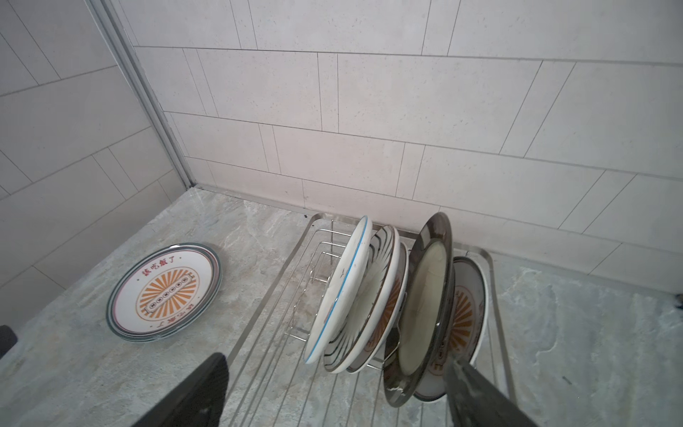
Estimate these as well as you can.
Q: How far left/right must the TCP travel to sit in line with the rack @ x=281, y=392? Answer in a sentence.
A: The lateral shift required before the jaws line up with the rack @ x=281, y=392 is 0.068 meters left.
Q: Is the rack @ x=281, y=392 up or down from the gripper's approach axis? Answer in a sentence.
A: For pointing at the rack @ x=281, y=392, the required vertical shift in the gripper frame is down.
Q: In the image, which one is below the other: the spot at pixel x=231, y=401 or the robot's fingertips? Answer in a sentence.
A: In the image, the spot at pixel x=231, y=401 is below the robot's fingertips.
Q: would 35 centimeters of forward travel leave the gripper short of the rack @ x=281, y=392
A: No.
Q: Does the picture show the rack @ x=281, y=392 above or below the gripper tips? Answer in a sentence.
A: In the picture, the rack @ x=281, y=392 is below the gripper tips.
